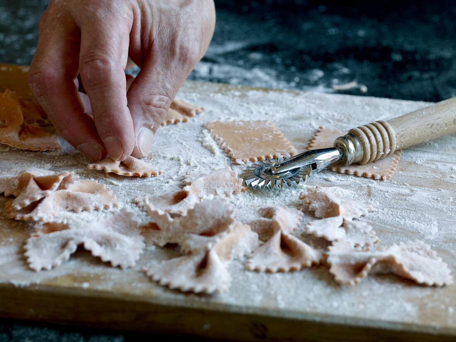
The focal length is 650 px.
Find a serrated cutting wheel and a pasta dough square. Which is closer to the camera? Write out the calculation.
Serrated cutting wheel: at (272, 179), depth: about 32.9 cm
Pasta dough square: at (250, 140), depth: about 37.2 cm
Compare the depths: 32.9 < 37.2
Answer: serrated cutting wheel
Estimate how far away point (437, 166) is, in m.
0.36
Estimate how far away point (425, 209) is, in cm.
32.0
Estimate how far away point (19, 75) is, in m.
0.44
